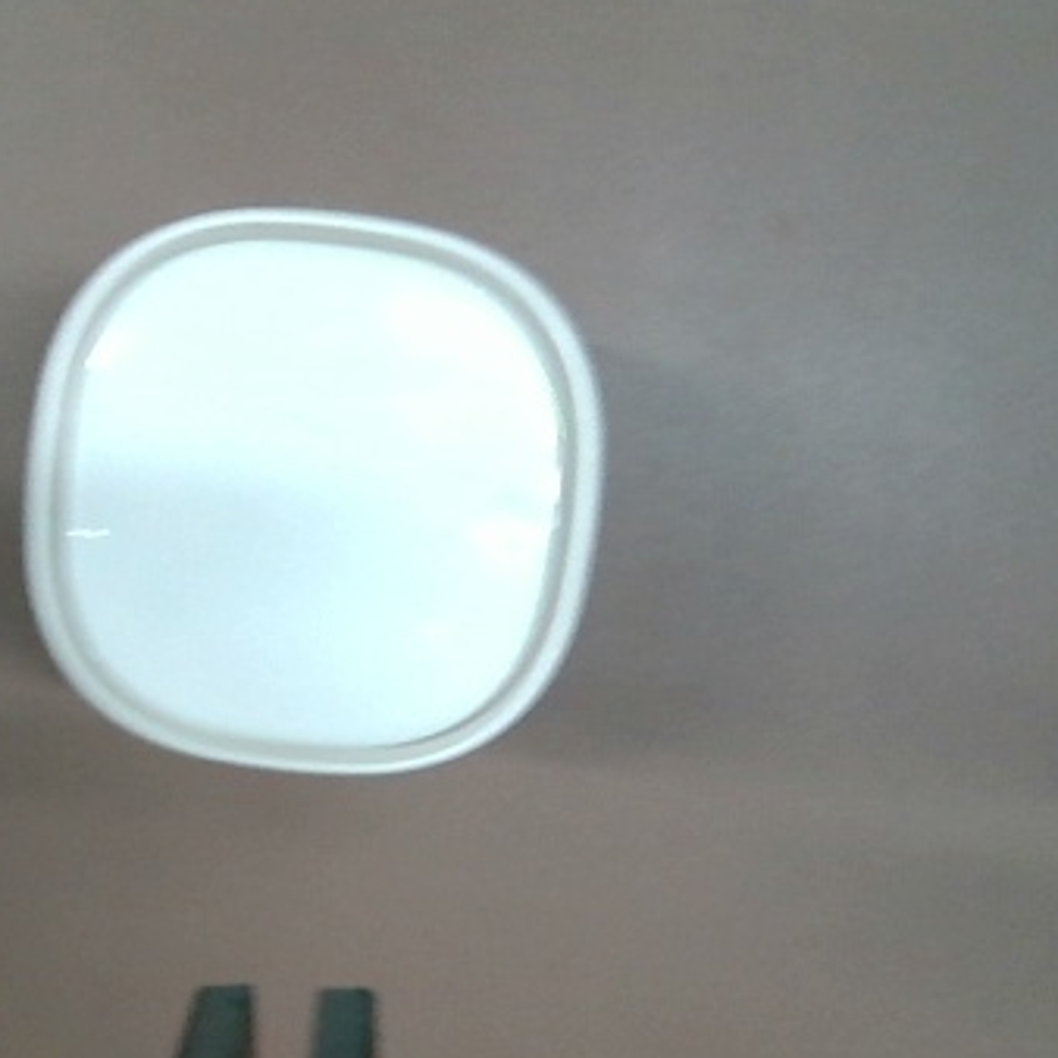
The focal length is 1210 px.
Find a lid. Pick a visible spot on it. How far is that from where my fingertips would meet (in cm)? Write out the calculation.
Where the fingertips would meet: pixel (298, 1026), depth ≈ 15.5 cm
Lid: pixel (314, 455), depth ≈ 27.4 cm
Ahead = object depth - fingertip depth = 27.4 - 15.5 = 11.9 cm
Right of the fingertips ≈ -0.4 cm
Down from the fingertips ≈ -8.9 cm
Distance = √(ahead² + right² + down²) = √(11.9² + (-0.4)² + (-8.9)²) = 14.9 cm
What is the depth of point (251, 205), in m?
0.385
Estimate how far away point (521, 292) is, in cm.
27.0
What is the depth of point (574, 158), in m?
0.385
